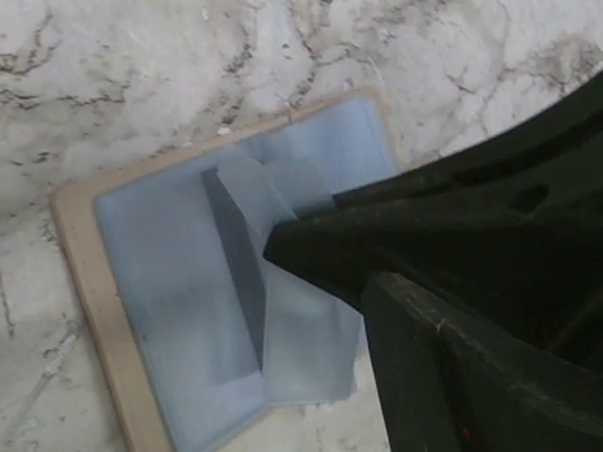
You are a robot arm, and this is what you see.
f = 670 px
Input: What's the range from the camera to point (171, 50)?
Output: 22.4 centimeters.
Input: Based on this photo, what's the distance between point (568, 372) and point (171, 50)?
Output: 17.0 centimeters.
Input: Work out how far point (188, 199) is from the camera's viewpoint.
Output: 23.1 centimeters.
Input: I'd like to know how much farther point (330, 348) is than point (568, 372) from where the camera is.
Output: 15.3 centimeters.
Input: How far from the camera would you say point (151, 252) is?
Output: 22.2 centimeters.
